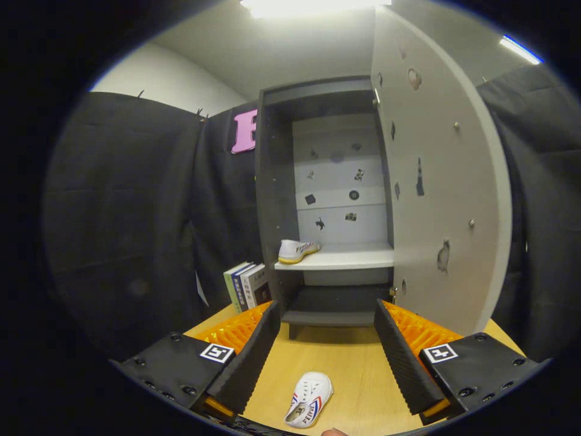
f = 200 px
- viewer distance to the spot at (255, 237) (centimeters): 72.7
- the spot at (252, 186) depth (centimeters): 72.3
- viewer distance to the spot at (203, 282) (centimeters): 80.4
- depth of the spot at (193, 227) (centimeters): 81.9
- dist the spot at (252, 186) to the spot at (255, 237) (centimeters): 21.4
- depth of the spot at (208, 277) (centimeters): 79.0
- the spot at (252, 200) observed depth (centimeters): 72.4
